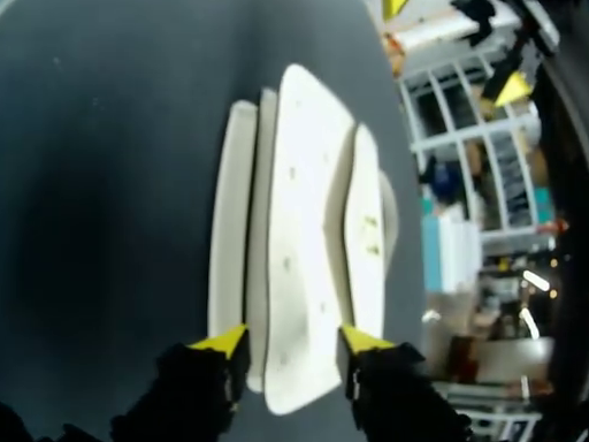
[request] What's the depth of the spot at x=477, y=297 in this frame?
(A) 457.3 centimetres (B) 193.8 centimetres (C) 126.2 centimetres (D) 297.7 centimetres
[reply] (D) 297.7 centimetres
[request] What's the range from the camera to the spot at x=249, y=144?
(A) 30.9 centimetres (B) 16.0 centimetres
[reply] (B) 16.0 centimetres
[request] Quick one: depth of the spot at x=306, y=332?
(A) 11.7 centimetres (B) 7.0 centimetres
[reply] (A) 11.7 centimetres
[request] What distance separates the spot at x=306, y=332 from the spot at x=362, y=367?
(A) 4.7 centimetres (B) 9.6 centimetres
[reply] (A) 4.7 centimetres
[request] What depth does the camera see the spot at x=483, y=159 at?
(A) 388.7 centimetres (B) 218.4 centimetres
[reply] (B) 218.4 centimetres
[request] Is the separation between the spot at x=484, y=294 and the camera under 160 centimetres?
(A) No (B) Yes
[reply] (A) No
